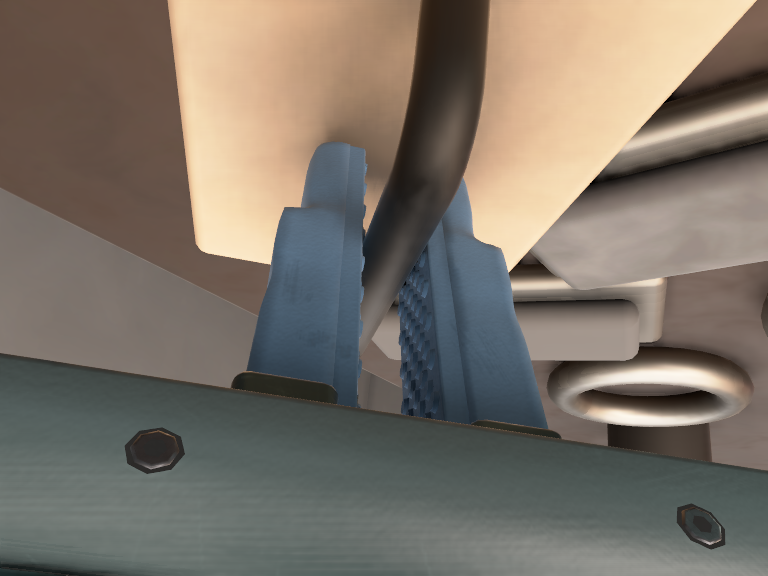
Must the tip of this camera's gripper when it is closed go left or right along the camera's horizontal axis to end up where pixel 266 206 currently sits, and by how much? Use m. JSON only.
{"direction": "left", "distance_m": 0.029}

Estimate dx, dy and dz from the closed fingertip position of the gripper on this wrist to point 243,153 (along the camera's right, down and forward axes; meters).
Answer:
(-0.030, -0.009, 0.002)

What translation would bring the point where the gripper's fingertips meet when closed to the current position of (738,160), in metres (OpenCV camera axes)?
(0.144, -0.031, 0.130)

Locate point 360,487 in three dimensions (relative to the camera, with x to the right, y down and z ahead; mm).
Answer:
(-2, 17, 60)

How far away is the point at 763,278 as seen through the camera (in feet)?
1.415

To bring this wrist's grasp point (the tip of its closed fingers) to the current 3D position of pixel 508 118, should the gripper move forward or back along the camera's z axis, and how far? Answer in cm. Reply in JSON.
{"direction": "back", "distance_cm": 1.9}

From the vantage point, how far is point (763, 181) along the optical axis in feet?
0.913

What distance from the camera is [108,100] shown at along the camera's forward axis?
0.338 meters

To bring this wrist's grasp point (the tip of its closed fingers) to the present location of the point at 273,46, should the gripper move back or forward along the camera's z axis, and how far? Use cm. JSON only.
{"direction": "back", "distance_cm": 3.0}

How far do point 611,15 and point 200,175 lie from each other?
0.098 meters

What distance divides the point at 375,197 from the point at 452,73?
7.5cm

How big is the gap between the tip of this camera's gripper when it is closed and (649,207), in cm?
19.3

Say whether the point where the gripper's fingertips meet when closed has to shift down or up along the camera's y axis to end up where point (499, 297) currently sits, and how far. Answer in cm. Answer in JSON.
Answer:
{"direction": "down", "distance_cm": 2.2}

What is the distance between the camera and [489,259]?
119 millimetres

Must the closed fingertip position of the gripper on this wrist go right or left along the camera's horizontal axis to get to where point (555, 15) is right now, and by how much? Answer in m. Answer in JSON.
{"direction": "right", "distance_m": 0.027}

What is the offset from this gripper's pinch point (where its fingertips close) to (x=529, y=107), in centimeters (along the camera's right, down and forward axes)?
(2.7, -1.3, -2.2)

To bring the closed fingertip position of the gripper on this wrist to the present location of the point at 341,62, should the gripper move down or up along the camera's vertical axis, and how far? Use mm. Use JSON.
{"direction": "up", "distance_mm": 19}

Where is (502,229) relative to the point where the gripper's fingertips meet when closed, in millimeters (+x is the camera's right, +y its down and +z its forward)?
(30, 6, 21)

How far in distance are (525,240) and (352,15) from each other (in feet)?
0.268

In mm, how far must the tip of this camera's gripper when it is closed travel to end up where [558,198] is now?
40
